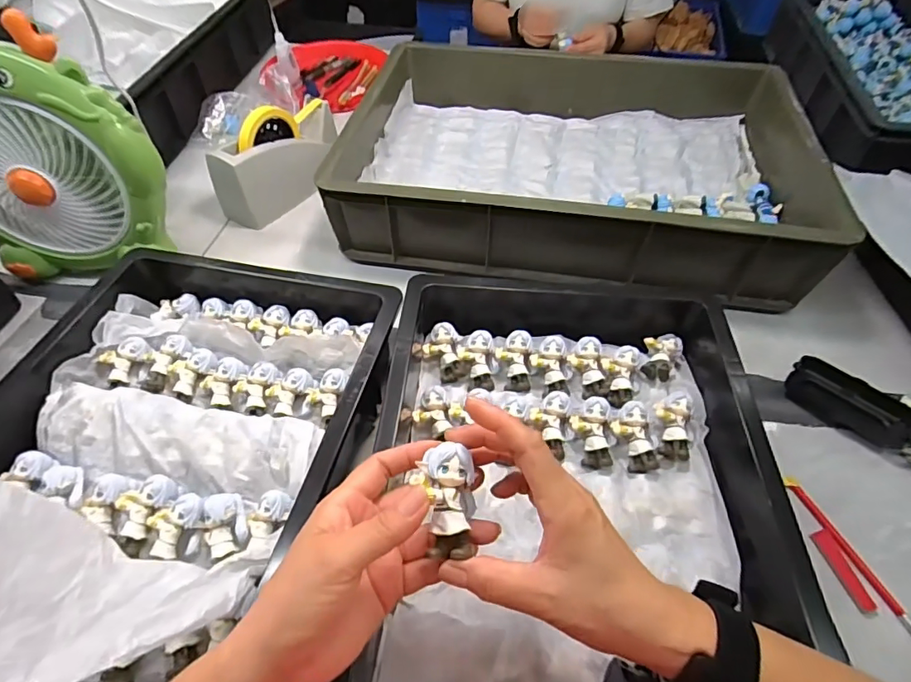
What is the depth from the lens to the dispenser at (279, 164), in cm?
69.4
